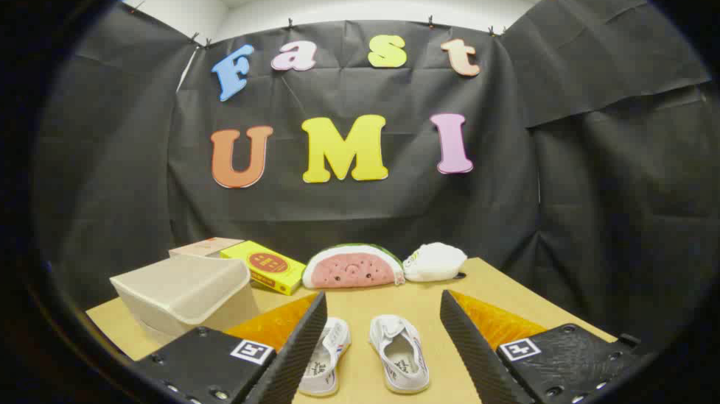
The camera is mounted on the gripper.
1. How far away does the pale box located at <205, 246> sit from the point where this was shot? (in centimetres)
Looks like 72.5 cm.
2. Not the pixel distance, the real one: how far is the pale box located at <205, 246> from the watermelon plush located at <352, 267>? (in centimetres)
Roughly 56.0 cm in a straight line.
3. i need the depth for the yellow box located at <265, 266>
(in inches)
Looks like 26.4 in.
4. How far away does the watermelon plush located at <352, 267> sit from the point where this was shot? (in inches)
25.5 in.
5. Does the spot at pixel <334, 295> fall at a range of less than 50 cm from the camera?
No
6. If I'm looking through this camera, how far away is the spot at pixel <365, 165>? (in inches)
38.0 in from the camera.
